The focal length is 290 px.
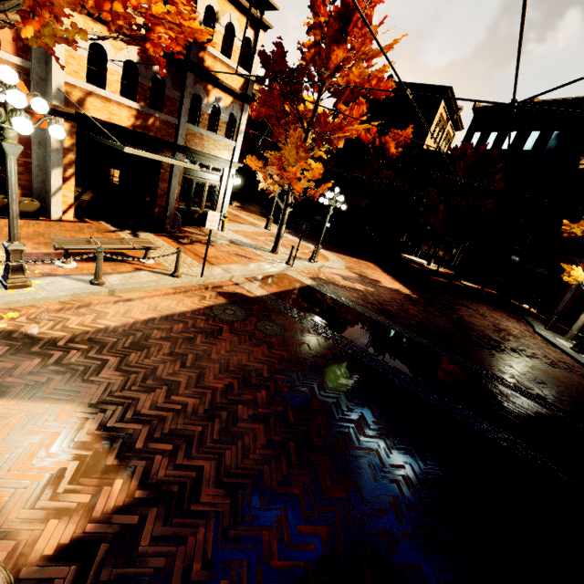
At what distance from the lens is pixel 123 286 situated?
6914mm

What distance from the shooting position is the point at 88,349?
4926mm

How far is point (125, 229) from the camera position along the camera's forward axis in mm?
10797

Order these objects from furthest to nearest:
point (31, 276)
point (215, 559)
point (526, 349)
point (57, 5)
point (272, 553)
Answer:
point (526, 349) → point (31, 276) → point (57, 5) → point (272, 553) → point (215, 559)

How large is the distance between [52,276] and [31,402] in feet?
12.4

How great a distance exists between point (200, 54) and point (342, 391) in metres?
12.9

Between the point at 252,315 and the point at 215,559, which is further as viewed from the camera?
the point at 252,315

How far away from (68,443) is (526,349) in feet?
50.8

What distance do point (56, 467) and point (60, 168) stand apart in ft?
31.5

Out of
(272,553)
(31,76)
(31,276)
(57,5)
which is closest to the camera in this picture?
(272,553)

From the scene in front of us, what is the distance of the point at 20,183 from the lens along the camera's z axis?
907cm

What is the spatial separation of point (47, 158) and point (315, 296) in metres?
9.59

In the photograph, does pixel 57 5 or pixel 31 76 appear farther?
pixel 31 76

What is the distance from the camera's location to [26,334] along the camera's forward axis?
4.83m

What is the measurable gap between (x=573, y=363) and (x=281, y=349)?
13.6 metres

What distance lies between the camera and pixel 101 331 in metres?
5.44

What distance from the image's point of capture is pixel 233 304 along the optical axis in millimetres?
8062

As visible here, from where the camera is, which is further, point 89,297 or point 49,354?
point 89,297

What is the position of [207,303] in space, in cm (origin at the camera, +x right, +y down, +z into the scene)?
(-222, 30, 770)

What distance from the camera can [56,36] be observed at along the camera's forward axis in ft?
15.6

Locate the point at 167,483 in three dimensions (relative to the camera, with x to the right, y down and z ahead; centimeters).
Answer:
(-144, 221, 338)

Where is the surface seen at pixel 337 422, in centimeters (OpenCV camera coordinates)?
(79, 227, 509)

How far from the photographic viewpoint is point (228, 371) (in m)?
5.46
